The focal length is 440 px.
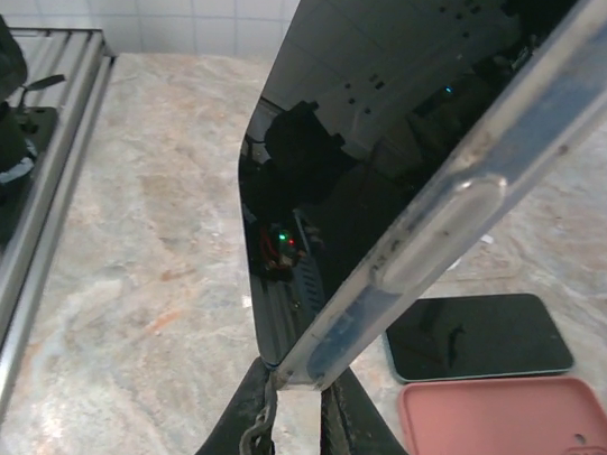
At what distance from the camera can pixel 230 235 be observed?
1.335 ft

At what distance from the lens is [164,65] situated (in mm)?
598

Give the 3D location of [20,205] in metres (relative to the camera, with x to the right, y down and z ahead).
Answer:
(-0.263, -0.020, 0.397)

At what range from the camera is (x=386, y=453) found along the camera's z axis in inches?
2.28

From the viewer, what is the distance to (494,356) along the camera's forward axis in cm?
34.3

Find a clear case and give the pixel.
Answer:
[456,219]

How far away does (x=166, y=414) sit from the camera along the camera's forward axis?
0.972 ft

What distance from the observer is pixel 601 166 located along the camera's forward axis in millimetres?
544

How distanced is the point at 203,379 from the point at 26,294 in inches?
6.49

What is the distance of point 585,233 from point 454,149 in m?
0.49

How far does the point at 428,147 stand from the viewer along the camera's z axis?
0.209 ft

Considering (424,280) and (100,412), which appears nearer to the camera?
(424,280)

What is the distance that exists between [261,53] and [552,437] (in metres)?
0.63

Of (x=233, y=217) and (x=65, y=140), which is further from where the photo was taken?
(x=65, y=140)

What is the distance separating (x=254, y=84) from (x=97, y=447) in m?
0.46

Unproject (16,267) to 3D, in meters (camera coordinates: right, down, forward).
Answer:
(-0.242, 0.034, 0.360)

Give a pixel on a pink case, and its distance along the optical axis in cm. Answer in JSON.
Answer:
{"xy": [506, 432], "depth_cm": 31.0}

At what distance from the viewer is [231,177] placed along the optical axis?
1.506 ft

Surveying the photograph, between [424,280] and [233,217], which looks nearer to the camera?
[424,280]
